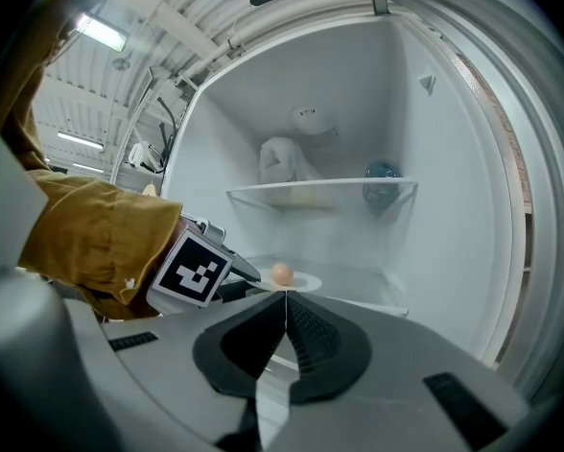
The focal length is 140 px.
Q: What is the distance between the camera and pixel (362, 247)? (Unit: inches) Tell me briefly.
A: I'd estimate 17.8 inches.
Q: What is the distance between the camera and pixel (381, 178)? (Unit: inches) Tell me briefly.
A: I'd estimate 7.5 inches.
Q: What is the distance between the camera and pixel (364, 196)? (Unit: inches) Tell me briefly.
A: I'd estimate 13.9 inches.
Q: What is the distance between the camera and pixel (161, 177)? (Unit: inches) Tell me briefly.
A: I'd estimate 22.2 inches.
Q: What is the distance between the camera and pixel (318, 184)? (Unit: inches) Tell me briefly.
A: I'd estimate 9.9 inches.
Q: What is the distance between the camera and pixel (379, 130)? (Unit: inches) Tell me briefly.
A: I'd estimate 11.8 inches.
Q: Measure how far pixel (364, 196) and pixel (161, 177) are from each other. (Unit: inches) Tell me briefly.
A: Straight line: 33.1 inches.
